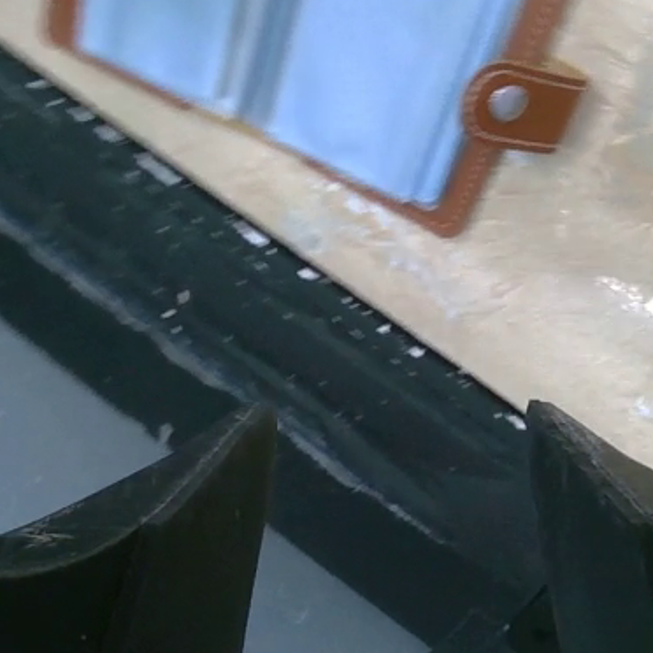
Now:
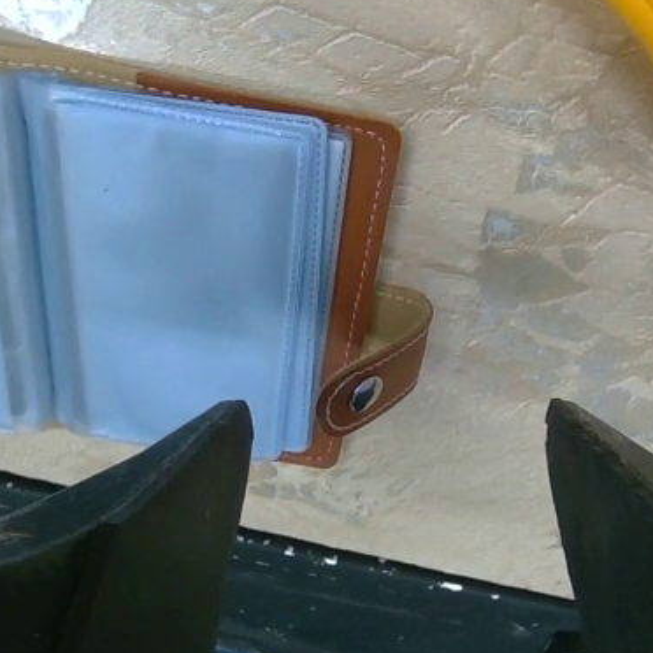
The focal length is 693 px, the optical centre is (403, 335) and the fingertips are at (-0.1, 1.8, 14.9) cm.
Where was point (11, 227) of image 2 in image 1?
out of view
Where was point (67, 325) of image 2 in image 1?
[285, 25]
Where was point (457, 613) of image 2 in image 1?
[513, 457]
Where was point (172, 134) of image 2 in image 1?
out of view
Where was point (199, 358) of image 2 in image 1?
[375, 90]
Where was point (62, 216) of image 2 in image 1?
out of view
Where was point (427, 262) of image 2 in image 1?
[597, 43]
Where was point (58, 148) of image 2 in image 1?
out of view
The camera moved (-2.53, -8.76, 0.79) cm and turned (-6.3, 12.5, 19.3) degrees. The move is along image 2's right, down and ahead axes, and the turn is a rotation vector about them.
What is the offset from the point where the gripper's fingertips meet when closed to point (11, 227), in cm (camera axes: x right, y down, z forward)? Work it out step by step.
Match in image 1: out of view, so can't triangulate
Estimated depth ~ 15.4 cm
Right of the camera = (x - centre x) * depth / focal length = (11 - 403) * 15.4 / 693 = -8.7 cm
Down from the camera = (y - centre y) * depth / focal length = (227 - 335) * 15.4 / 693 = -2.4 cm
Offset = (right, down, depth) - fingertips = (-8.7, -2.4, 15.4) - (-0.1, 1.8, 14.9) = (-8.6, -4.2, 0.5) cm
Between the fingers? no
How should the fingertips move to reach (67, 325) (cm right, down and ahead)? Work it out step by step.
Match in image 1: (285, 25)
Lens distortion: small
With the camera's turn undone = (285, 25) rotated by (6.3, -12.5, -19.3) degrees = (-16, -8)
Disparity in y = -8 - 325 = -333 px
Pixels from centre = -8 - 335 = -343 px
Depth = (focal length * move down - pixels from centre * move ahead) / disparity = (693 * (-8.76) - (-343) * 0.79) / (-333) = (-6070.68 - (-270.97)) / (-333) = -5799.71 / (-333) = 17.4 cm
Right of the camera = (x - centre x) * depth / focal length = (67 - 403) * 17.4 / 693 = -8.4 cm
Down from the camera = (y - centre y) * depth / focal length = (325 - 335) * 17.4 / 693 = -0.3 cm
Offset = (right, down, depth) - fingertips = (-8.4, -0.3, 17.4) - (-0.1, 1.8, 14.9) = (-8.3, -2.1, 2.5) cm
Between the fingers? no
